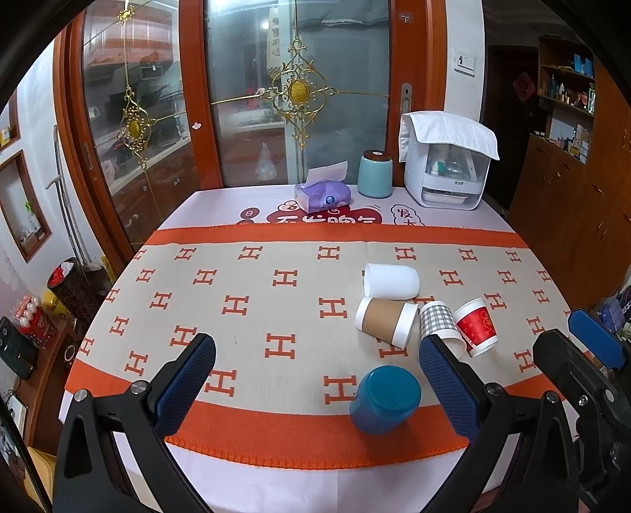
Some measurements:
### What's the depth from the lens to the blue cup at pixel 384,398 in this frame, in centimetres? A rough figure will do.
Roughly 20 centimetres.

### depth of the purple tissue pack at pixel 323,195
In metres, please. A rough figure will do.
That's 0.63 metres.

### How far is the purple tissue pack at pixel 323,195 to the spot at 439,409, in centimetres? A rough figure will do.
Around 56 centimetres.

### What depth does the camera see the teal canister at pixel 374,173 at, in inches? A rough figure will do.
About 26 inches.

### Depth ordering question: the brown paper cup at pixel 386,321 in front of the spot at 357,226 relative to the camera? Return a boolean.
true

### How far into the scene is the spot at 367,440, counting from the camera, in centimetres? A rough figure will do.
Looks like 24 centimetres.

